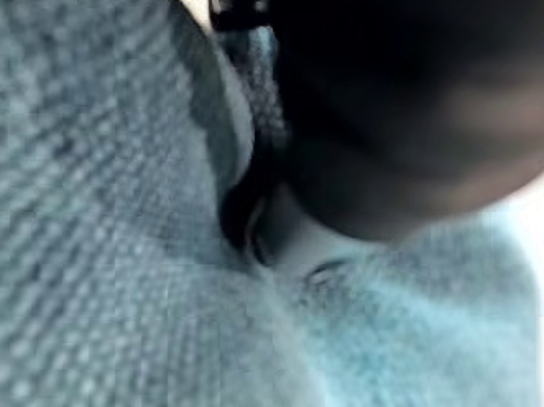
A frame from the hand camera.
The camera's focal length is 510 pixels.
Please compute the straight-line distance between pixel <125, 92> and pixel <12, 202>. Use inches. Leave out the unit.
0.9
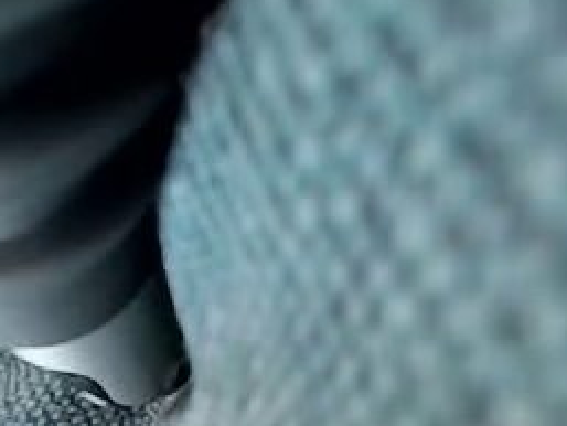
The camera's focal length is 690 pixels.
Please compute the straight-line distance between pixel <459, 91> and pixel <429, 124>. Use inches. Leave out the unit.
0.1
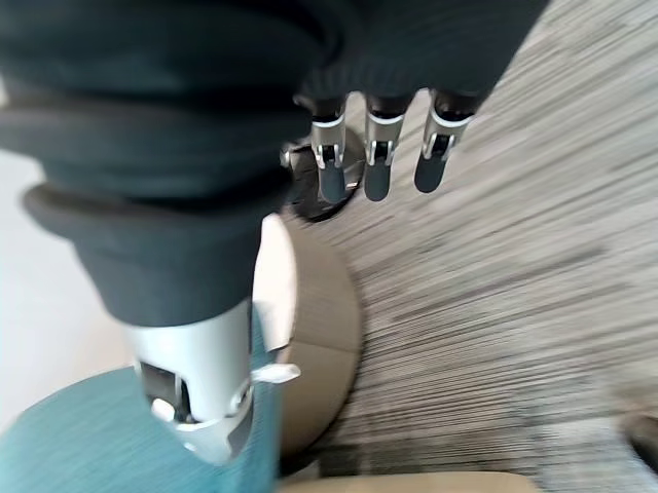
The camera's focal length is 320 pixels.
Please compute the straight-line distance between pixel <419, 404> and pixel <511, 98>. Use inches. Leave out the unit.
26.3
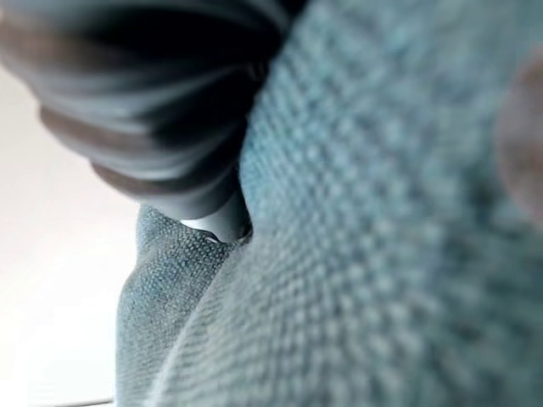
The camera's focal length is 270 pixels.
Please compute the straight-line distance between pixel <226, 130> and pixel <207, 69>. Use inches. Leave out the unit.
0.6
